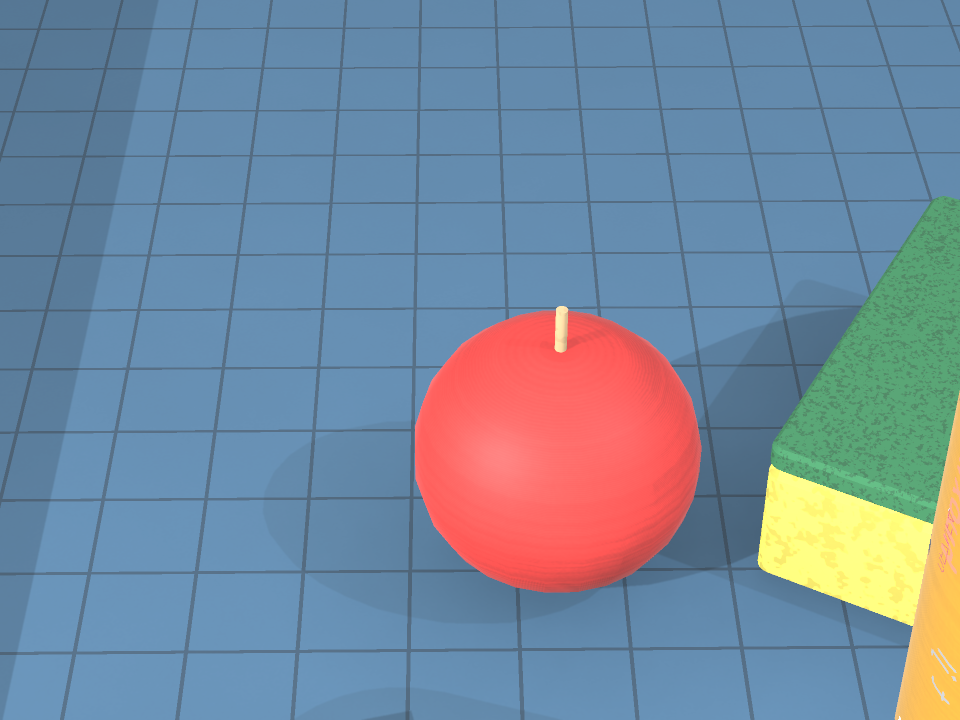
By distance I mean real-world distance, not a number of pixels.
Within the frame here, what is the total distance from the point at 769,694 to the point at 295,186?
0.707 ft

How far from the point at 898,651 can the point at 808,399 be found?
57 mm

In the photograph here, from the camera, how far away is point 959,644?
1.025ft

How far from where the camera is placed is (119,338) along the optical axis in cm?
51.6

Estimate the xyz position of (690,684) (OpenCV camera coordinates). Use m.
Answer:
(0.044, 0.068, 0.427)

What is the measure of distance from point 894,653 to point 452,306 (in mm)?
152

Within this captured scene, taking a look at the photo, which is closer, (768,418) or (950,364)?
(950,364)

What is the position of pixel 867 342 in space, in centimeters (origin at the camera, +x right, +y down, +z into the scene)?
(8.6, -0.4, 45.6)

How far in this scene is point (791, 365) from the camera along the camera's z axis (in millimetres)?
508

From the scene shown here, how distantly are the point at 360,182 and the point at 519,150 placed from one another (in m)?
0.047

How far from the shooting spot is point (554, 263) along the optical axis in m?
0.541

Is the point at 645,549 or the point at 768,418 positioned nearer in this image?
the point at 645,549

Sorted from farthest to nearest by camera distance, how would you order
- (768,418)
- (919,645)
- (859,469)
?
1. (768,418)
2. (859,469)
3. (919,645)

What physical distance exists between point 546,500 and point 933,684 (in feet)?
0.354

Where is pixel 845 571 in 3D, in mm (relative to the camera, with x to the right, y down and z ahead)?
(78, 45, 438)

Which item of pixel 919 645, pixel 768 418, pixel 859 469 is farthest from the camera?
pixel 768 418

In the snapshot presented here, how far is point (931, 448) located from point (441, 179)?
189 millimetres

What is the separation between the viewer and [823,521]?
43.3cm

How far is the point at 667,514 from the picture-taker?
424 millimetres

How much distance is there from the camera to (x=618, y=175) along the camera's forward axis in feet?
1.879

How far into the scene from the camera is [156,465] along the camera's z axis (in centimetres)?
47.9

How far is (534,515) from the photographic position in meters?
0.413

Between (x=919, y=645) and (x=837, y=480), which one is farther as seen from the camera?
(x=837, y=480)
